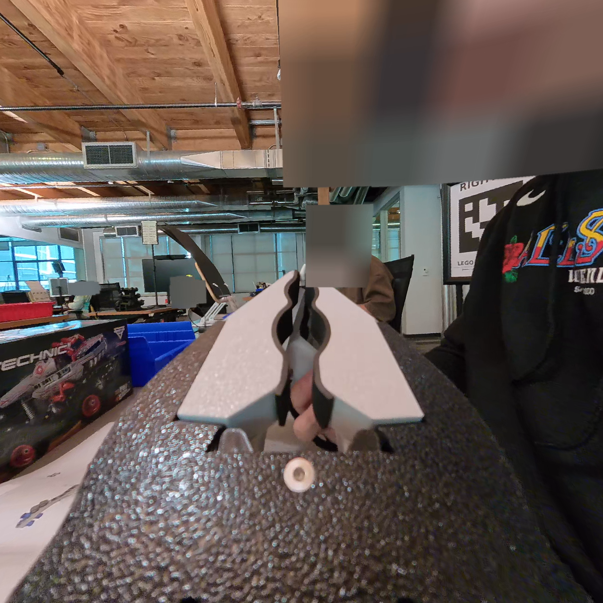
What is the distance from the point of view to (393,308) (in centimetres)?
118.3

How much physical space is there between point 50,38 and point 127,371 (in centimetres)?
339.9

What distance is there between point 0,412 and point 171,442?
342mm

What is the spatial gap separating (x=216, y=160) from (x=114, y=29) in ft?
4.62

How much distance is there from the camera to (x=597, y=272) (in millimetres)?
191

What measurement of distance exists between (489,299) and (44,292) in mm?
6366

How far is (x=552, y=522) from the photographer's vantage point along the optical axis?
17.6 cm

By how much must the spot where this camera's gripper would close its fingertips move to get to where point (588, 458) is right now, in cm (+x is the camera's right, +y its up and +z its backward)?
(19.3, -12.0, -1.7)

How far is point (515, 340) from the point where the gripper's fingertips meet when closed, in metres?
0.22

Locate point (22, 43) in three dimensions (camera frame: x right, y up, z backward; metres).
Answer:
(-2.799, 2.591, -2.540)

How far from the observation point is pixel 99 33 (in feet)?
8.06

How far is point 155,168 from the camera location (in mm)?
3493

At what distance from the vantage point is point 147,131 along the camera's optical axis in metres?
3.41

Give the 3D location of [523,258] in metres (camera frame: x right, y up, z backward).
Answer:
(0.222, 0.043, -0.253)

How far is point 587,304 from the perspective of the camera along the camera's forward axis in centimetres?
19.5

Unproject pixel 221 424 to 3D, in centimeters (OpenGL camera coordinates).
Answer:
(-2.0, -3.1, -6.3)

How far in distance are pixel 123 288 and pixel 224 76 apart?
2622 mm

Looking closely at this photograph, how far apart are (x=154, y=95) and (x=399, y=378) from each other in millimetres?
4566

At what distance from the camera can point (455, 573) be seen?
0.04 metres

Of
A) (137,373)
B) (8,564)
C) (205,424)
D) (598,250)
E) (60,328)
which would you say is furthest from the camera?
(137,373)

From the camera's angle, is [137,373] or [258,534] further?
[137,373]

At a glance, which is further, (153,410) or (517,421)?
(517,421)

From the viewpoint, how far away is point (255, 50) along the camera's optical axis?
268.7cm

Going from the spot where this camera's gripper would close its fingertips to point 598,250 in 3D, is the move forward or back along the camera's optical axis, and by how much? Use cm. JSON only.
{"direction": "forward", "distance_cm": 3.9}

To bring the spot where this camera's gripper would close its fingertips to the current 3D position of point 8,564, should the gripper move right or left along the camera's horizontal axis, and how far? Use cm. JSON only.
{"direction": "left", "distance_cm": 18.6}

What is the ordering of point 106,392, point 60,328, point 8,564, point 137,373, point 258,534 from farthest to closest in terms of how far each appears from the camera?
point 137,373
point 106,392
point 60,328
point 8,564
point 258,534
